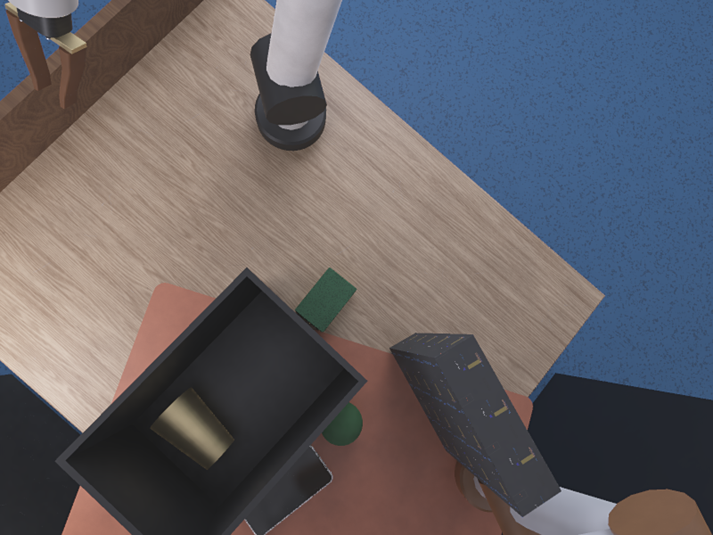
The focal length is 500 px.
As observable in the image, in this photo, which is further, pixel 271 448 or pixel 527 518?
pixel 271 448

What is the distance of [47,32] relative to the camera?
52.1 cm

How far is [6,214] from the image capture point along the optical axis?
793 mm

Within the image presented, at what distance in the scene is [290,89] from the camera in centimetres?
67.9

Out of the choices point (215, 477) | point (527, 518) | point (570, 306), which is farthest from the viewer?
point (570, 306)

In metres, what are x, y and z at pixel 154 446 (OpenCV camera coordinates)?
(-0.310, 0.274, 0.765)

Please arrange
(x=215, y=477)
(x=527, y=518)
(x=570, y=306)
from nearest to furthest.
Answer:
1. (x=527, y=518)
2. (x=215, y=477)
3. (x=570, y=306)

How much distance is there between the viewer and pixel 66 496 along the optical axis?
1.100 meters

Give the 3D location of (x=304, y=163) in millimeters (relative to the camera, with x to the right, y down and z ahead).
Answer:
(-89, -177, 852)

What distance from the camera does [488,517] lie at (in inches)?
31.80

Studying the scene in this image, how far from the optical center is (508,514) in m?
0.659

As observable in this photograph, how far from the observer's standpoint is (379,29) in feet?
5.267

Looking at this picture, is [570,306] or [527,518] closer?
[527,518]

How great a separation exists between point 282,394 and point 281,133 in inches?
16.69

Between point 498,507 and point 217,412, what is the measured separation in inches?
17.16

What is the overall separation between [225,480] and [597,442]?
0.826m

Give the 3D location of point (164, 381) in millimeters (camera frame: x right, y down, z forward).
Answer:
(-270, 160, 701)

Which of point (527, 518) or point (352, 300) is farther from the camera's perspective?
point (352, 300)

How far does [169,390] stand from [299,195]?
1.235 feet

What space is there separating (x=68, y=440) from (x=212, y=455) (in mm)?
824

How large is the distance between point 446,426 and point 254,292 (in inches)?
13.35

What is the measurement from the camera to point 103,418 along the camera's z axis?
22.20 inches

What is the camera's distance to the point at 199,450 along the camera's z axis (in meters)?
0.709
